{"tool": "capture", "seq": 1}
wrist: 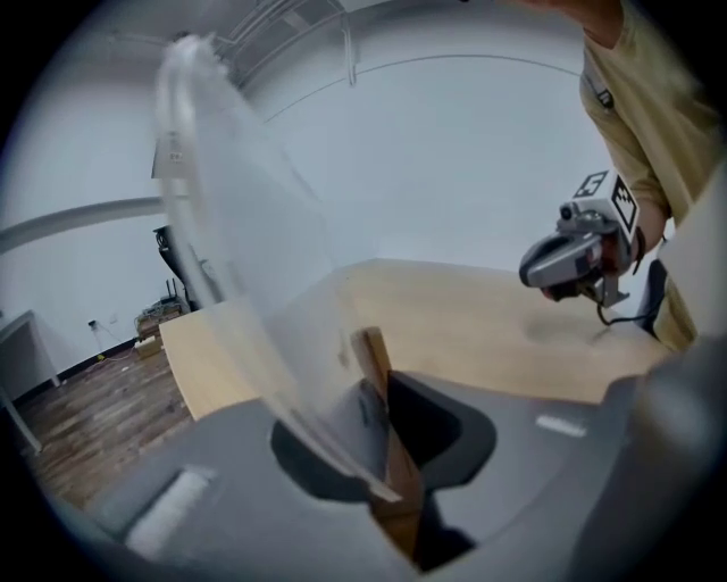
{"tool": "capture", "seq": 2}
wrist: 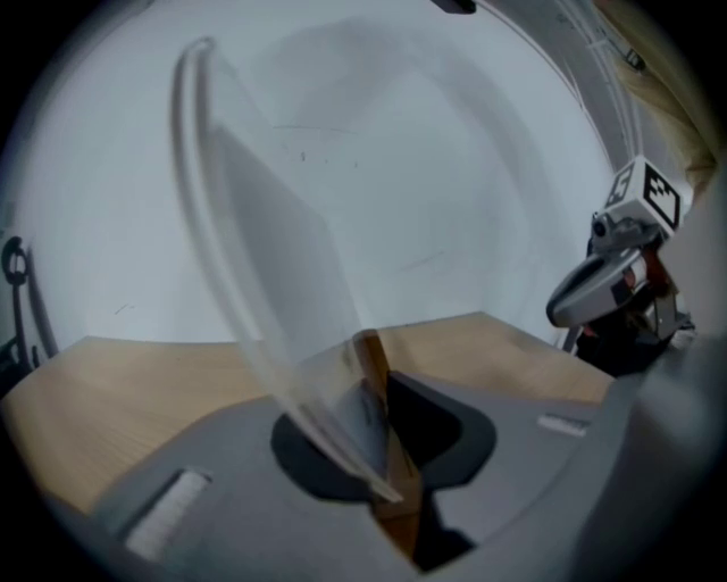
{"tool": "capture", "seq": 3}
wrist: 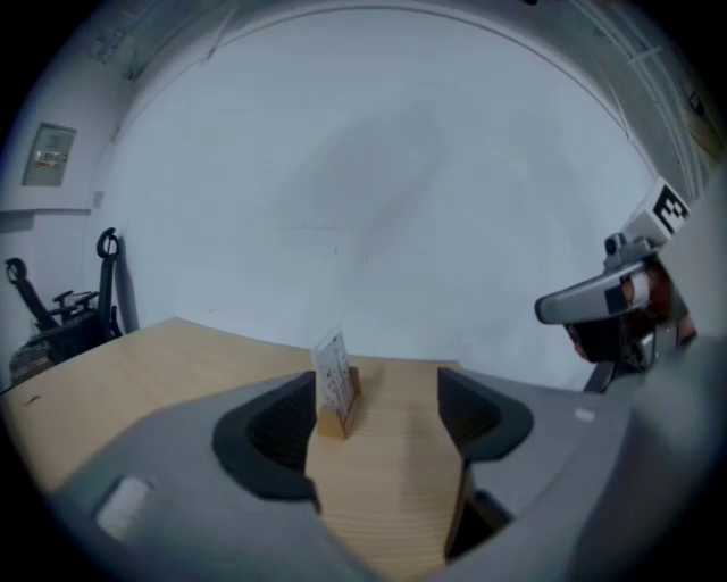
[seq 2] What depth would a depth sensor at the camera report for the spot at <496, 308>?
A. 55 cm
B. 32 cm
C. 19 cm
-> B
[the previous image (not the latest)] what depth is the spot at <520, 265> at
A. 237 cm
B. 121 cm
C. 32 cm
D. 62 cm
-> C
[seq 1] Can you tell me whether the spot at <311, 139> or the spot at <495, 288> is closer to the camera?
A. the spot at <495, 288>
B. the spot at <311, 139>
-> A
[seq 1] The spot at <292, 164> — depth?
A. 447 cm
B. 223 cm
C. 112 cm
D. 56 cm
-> C
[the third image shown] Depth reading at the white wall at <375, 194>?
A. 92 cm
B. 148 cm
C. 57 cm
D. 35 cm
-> D
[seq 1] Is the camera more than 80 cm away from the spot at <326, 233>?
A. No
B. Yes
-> B
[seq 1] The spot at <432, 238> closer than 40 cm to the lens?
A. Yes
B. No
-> B
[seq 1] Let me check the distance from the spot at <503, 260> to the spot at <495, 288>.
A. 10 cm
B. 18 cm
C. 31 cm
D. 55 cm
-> C
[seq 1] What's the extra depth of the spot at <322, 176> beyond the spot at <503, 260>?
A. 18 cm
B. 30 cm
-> B
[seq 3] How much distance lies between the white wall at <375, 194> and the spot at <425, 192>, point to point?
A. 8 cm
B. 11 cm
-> B
